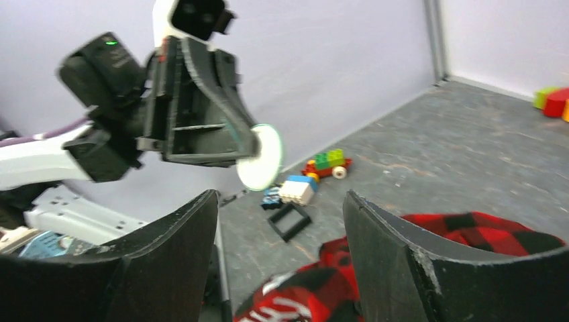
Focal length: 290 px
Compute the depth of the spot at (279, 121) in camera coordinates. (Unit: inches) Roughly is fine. ~31 inches
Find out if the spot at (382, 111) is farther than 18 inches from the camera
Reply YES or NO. YES
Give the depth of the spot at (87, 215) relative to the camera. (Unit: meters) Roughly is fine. ~0.46 meters
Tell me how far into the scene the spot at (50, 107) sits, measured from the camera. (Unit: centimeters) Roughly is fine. ~62 centimeters
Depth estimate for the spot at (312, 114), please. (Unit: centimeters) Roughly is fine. ~79 centimeters
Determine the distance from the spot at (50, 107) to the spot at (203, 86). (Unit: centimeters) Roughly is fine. ~61 centimeters
